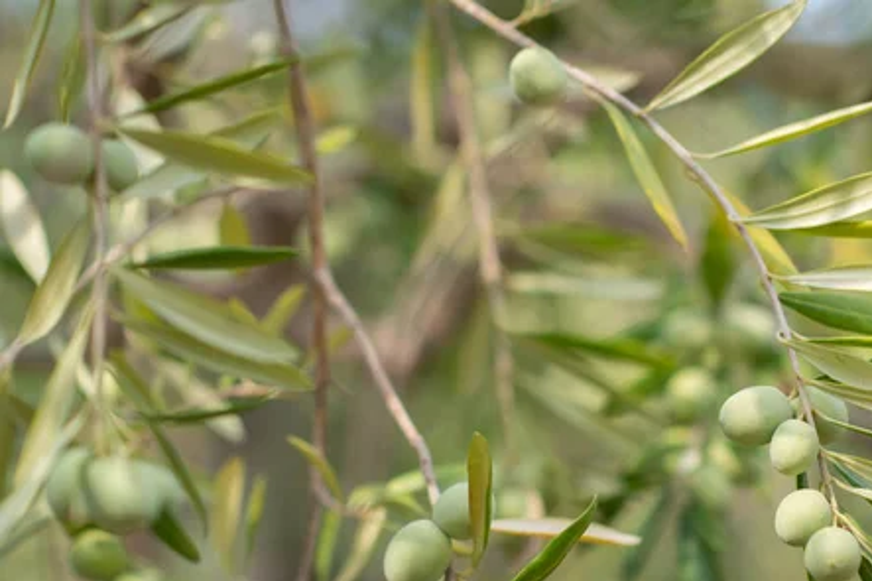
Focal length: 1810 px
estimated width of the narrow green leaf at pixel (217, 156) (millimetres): 9
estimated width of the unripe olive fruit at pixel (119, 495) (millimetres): 17
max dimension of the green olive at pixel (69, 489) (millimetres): 20
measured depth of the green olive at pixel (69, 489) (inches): 18.5
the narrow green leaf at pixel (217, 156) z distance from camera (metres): 0.485
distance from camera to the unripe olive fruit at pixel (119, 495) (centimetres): 45.8
